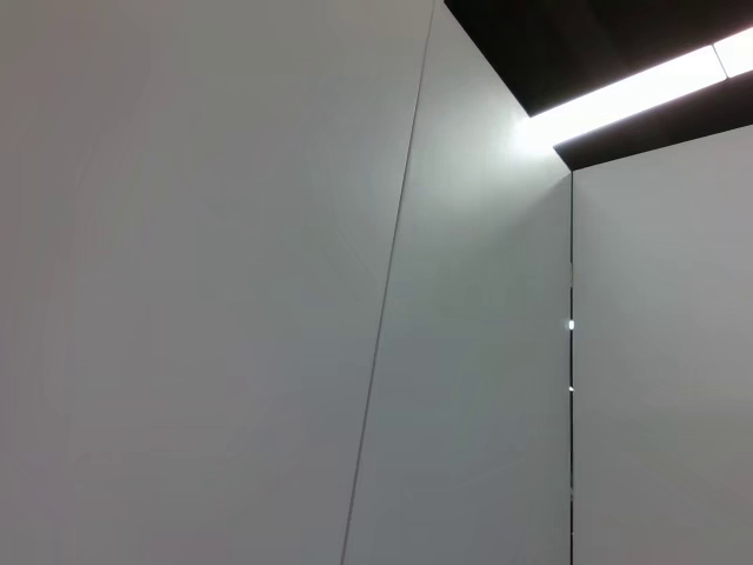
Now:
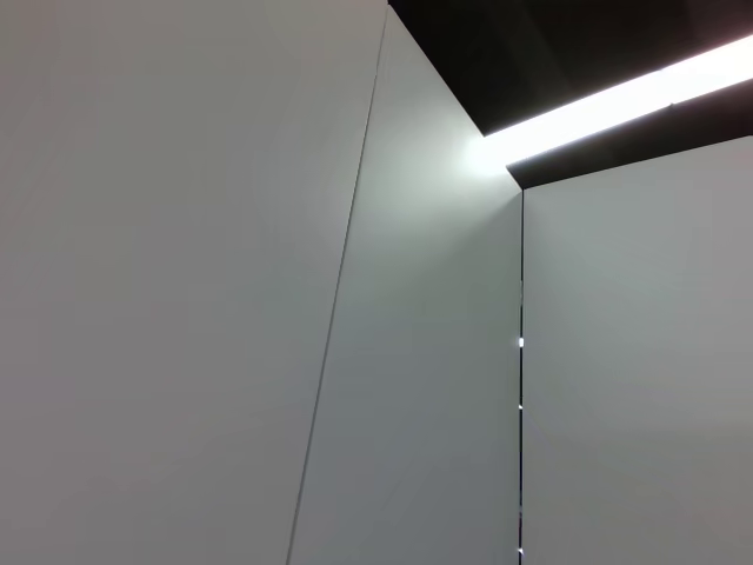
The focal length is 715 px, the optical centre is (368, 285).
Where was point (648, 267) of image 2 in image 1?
[702, 248]
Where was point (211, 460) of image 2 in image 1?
[270, 440]
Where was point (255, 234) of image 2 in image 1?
[308, 223]
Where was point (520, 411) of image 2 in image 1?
[571, 393]
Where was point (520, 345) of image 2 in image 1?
[570, 327]
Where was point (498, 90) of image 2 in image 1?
[545, 68]
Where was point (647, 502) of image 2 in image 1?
[701, 483]
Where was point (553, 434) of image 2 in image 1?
[604, 417]
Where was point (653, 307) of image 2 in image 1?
[707, 288]
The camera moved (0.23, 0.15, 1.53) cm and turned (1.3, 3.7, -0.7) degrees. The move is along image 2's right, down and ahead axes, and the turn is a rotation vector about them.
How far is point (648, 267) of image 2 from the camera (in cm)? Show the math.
Match in image 1: (702, 248)
Lens distortion: small
Corrected for the turn = (702, 248) rotated by (-1.3, -3.7, 0.7) degrees = (647, 269)
Disparity in y = 269 - 267 = 2 px, too small to triangulate
Estimated depth ≈ 100.8 cm
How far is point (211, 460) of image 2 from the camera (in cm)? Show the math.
Match in image 1: (270, 440)
Lens distortion: small
Corrected for the turn = (270, 440) rotated by (-1.3, -3.7, 0.7) degrees = (220, 457)
Disparity in x = 220 - 211 = 9 px, too small to triangulate
Estimated depth ≈ 48.3 cm
